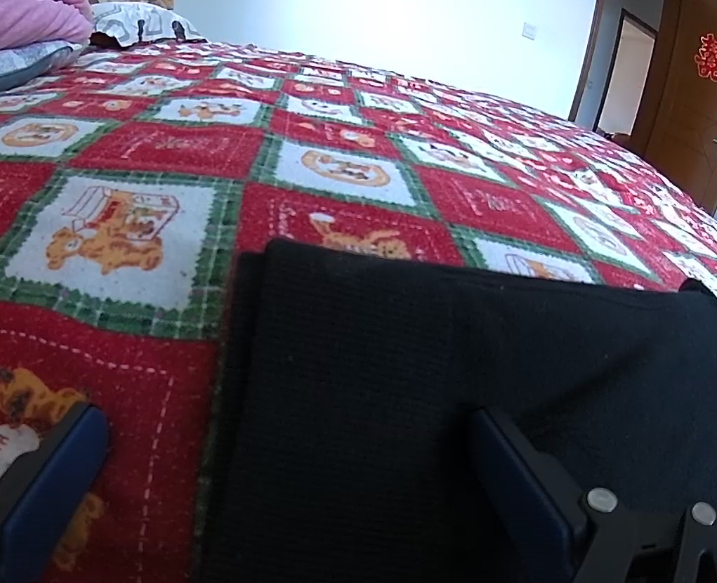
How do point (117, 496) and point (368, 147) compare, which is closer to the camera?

point (117, 496)

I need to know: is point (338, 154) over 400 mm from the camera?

no

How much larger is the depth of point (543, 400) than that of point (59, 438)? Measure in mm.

approx. 43 mm

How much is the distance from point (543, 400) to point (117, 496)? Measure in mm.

approx. 114 mm

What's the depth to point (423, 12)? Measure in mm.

approx. 2008 mm

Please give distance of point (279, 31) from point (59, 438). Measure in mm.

approx. 2415 mm

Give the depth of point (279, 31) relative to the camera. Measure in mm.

approx. 1988 mm

